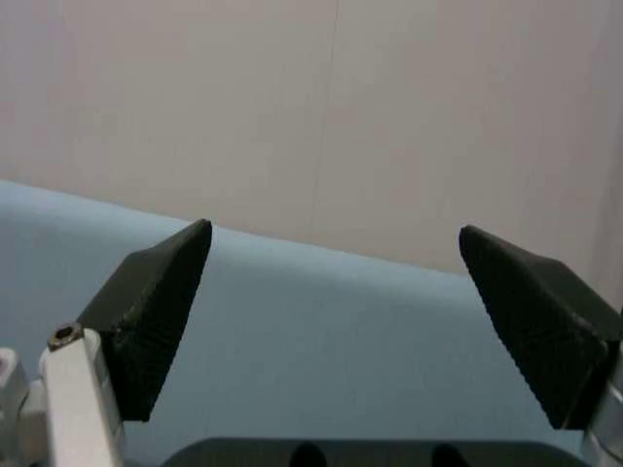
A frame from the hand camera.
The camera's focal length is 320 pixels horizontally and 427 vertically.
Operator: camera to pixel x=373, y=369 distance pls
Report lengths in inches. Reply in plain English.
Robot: Pixel x=373, y=369 lies at roughly 24.0 in from the camera.
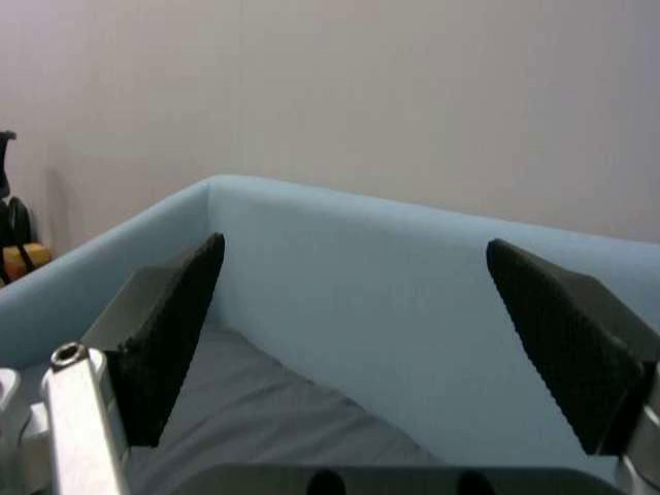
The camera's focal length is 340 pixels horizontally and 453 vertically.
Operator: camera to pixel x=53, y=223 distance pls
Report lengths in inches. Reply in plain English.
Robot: Pixel x=53, y=223 lies at roughly 94.0 in from the camera.
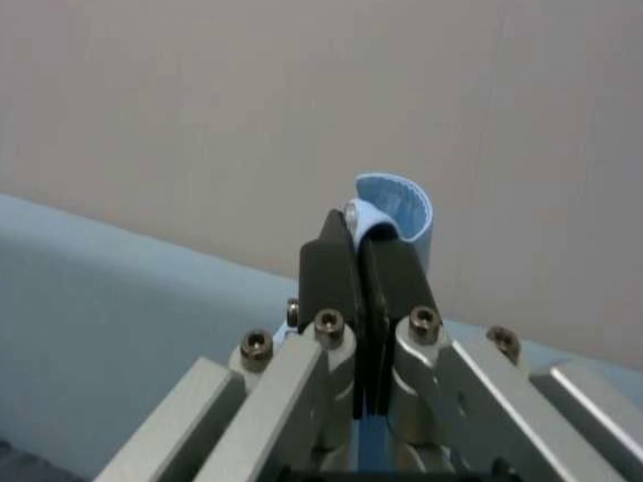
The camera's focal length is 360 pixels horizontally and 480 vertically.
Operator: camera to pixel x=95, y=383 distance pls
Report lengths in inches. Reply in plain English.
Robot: Pixel x=95, y=383 lies at roughly 28.8 in from the camera.
